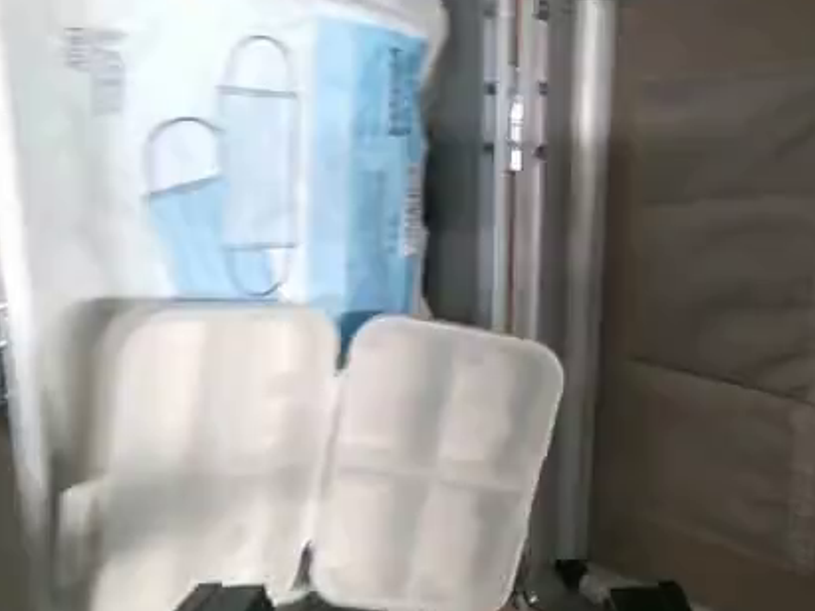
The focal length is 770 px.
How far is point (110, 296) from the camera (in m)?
0.218
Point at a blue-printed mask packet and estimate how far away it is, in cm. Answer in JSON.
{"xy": [276, 135], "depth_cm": 23.3}
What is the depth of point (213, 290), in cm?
23.4
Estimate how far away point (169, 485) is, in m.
0.218
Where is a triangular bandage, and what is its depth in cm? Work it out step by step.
Pixel: (732, 304)
Endpoints: (689, 536), (760, 65)
Size in pixels = √((760 - 689)² + (536 - 65)²) = 476 px
Physical size ≈ 16.4 cm
Depth = focal length · physical size / size in pixels = 770 · 16.4 / 476 = 26.5 cm
